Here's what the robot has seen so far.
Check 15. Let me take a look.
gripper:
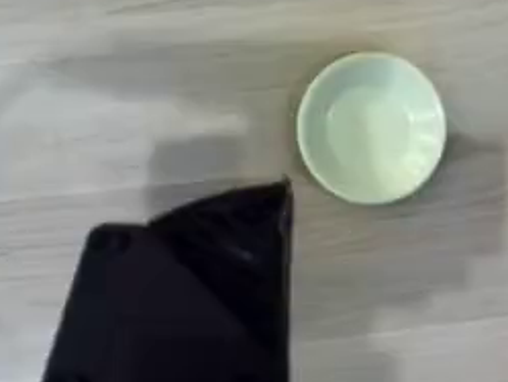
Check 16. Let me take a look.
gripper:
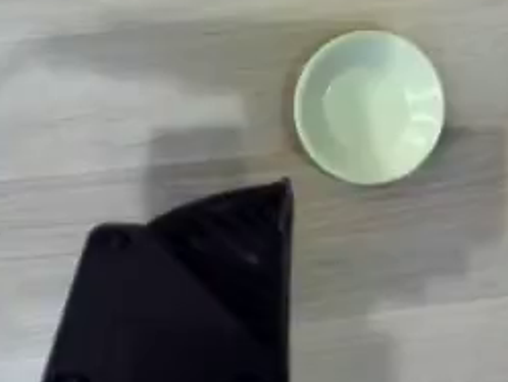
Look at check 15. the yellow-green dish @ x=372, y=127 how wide It measures about 8.2 centimetres.
